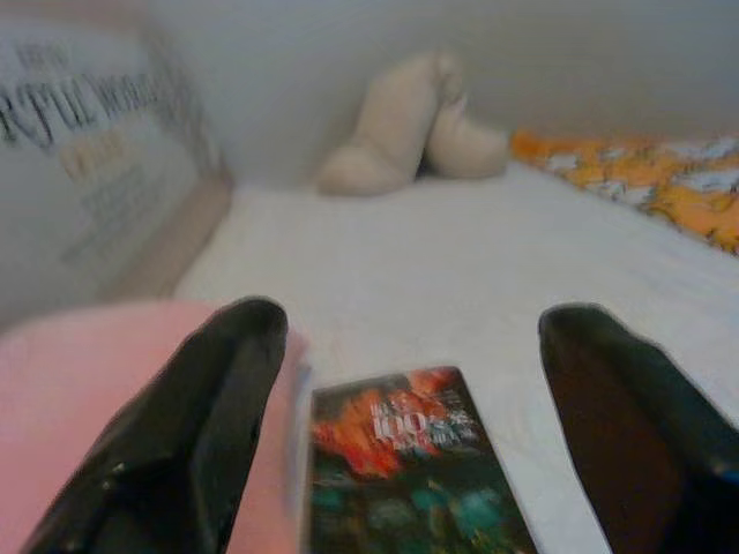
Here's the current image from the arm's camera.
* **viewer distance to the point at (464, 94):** 1.130 m
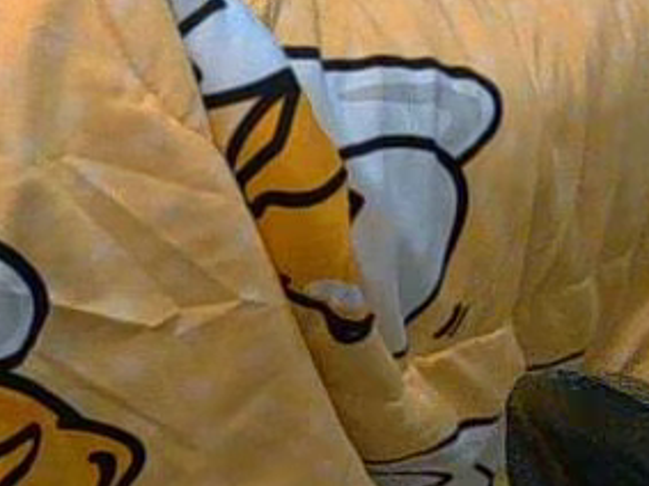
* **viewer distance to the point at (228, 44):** 0.361 m
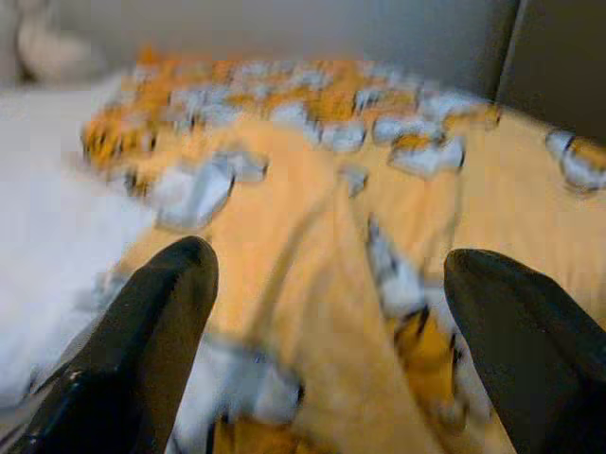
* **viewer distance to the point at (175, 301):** 0.074 m
